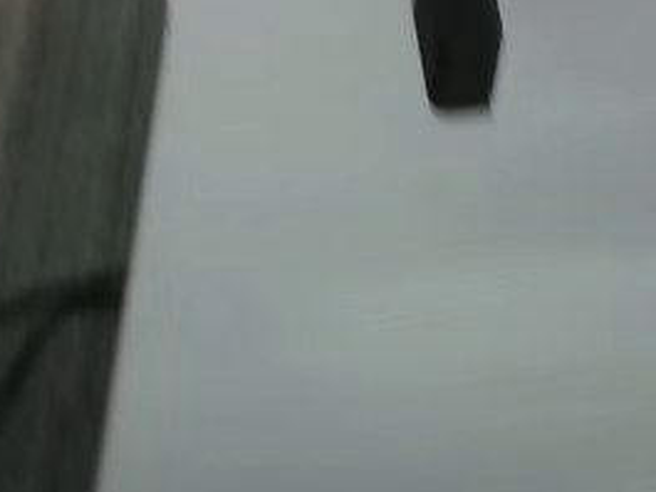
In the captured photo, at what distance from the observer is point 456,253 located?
0.348 meters

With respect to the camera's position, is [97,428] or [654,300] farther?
[97,428]

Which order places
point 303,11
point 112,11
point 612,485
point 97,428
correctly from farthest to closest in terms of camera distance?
point 112,11
point 97,428
point 303,11
point 612,485

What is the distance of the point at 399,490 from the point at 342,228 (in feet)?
0.231

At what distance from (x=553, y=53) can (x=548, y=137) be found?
0.083 feet

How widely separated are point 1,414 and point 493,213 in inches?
38.12

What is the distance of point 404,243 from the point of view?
35.3 centimetres

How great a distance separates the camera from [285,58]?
15.45 inches

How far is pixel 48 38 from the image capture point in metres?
1.451

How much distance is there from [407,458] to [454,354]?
0.088ft

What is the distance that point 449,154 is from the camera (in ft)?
1.193

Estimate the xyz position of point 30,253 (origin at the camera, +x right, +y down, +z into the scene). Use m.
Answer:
(-0.260, 0.007, 1.328)

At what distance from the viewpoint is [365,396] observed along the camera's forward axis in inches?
13.16

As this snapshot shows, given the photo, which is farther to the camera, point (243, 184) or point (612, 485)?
point (243, 184)

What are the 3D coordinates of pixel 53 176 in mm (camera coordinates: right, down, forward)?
(-247, -62, 1364)

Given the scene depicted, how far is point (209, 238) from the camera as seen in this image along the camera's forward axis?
14.49 inches

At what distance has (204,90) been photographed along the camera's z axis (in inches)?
15.49

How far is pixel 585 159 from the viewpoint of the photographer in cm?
35.3

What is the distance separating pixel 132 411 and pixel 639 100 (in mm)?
141

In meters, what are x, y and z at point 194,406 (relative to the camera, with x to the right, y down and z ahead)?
(-0.031, 0.037, 0.344)

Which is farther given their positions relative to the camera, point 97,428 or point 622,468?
point 97,428

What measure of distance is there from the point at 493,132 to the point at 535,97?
14 mm

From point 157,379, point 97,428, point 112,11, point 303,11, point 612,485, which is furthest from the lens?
point 112,11
